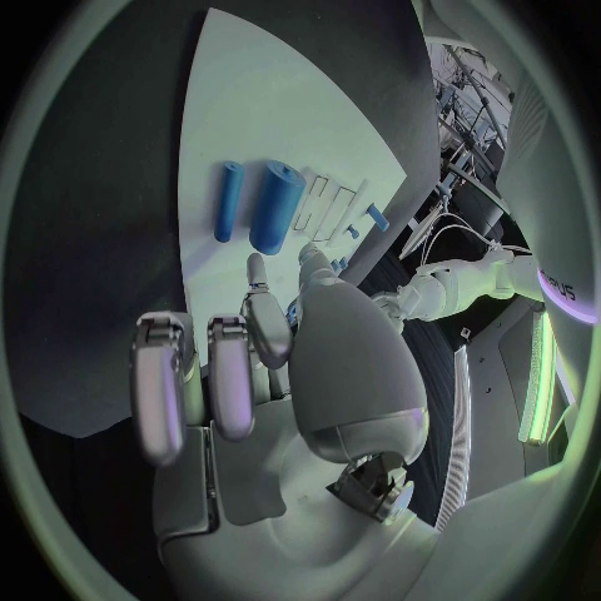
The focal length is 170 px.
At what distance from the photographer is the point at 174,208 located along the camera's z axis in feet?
0.314

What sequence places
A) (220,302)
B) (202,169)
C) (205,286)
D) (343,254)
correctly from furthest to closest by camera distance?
(343,254)
(220,302)
(205,286)
(202,169)

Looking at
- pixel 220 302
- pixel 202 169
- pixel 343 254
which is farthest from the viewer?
pixel 343 254

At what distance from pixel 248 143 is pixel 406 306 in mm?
395

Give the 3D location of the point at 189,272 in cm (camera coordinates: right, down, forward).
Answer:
(-9.8, -2.1, 13.8)

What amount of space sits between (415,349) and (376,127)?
5.757 ft

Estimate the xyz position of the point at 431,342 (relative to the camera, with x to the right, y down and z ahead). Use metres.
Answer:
(1.658, 0.413, 1.652)

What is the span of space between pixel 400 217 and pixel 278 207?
525mm

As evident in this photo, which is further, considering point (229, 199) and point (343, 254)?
point (343, 254)

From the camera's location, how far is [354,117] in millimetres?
121

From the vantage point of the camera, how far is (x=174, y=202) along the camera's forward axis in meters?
0.092

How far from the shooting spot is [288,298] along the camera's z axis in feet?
1.138

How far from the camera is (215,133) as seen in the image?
7.7 centimetres

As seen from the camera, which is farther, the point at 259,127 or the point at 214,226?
the point at 214,226

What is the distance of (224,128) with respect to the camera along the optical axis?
78mm

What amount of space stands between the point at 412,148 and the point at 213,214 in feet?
1.109

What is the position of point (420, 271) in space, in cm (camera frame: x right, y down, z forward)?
(31.4, -5.9, 35.8)

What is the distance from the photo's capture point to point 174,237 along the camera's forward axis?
110 mm

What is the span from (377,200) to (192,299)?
320 mm

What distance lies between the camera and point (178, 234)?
0.111 meters

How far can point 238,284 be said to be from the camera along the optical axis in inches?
8.04

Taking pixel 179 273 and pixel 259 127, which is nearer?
pixel 259 127

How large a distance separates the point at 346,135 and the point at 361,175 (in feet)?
0.232
